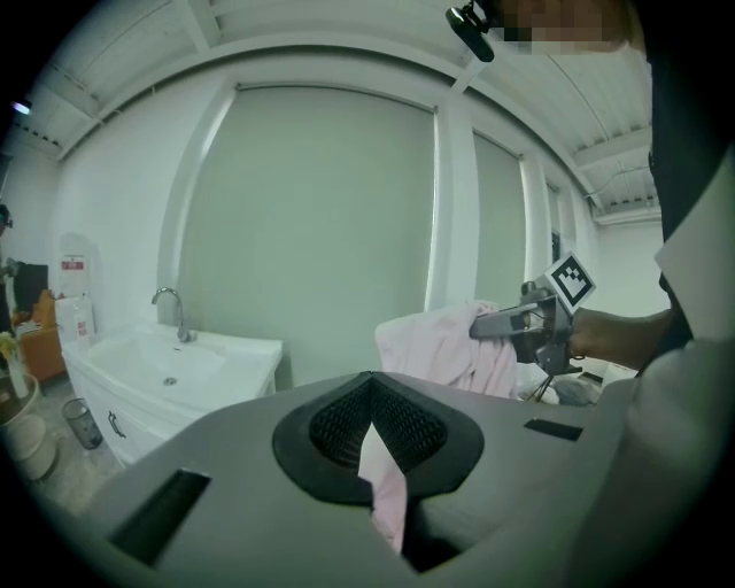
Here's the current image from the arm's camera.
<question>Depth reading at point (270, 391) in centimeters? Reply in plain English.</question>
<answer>I'd say 70.8 cm.</answer>
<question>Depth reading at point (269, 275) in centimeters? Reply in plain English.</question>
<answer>I'd say 89.1 cm.</answer>
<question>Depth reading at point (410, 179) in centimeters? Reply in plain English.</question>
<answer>I'd say 102.1 cm.</answer>
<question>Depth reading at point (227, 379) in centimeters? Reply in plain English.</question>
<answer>I'd say 48.5 cm.</answer>
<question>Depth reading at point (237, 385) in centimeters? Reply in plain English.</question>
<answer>I'd say 46.3 cm.</answer>
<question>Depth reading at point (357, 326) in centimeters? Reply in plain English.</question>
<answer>I'd say 101.6 cm.</answer>
